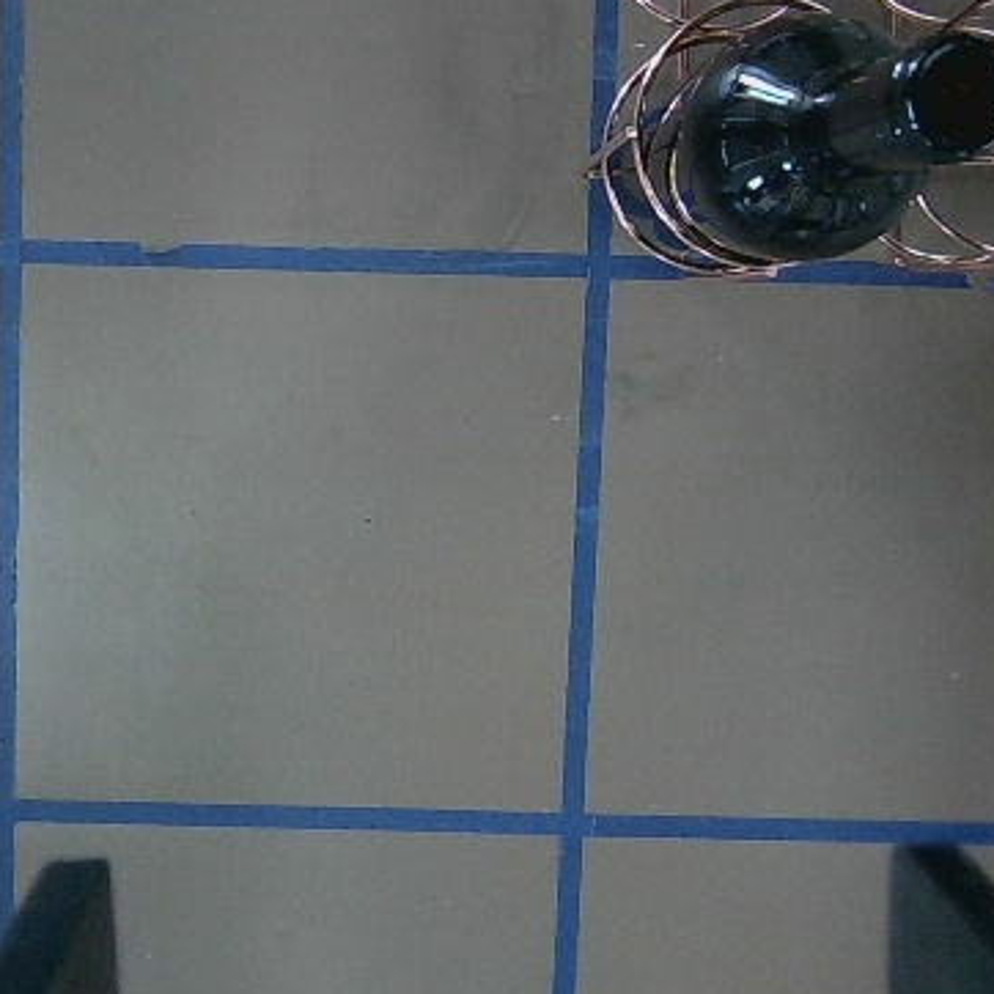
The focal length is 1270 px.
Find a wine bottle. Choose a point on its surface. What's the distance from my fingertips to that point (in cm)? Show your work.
Where the fingertips would meet: pixel (495, 877), depth ≈ 16.0 cm
Wine bottle: pixel (811, 133), depth ≈ 33.8 cm
Ahead = object depth - fingertip depth = 33.8 - 16.0 = 17.8 cm
Right of the fingertips ≈ 9.6 cm
Down from the fingertips ≈ -13.1 cm
Straight-line distance = sqrt(ahead^2 + right^2 + down^2) = sqrt(17.8^2 + 9.6^2 + (-13.1)^2) = 24.1 cm
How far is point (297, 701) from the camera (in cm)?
54.2
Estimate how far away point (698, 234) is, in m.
0.409
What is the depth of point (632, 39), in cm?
52.1
